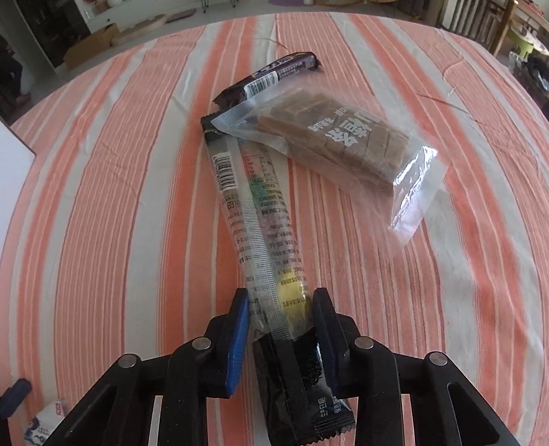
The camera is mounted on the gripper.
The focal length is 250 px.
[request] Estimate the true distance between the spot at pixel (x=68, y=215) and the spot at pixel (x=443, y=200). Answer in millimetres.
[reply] 294 mm
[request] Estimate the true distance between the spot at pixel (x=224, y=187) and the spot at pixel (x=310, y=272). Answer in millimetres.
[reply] 67 mm
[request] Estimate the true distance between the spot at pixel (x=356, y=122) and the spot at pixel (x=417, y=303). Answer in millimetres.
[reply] 112 mm
